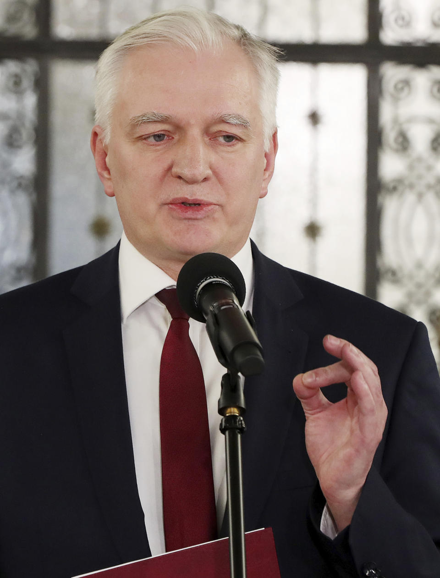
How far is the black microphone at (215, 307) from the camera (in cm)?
187.7
